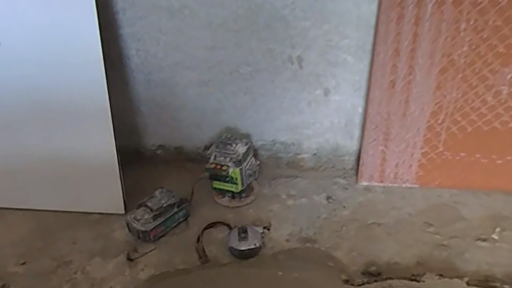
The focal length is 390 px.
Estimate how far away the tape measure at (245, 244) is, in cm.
71.8
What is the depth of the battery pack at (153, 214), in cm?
77.1
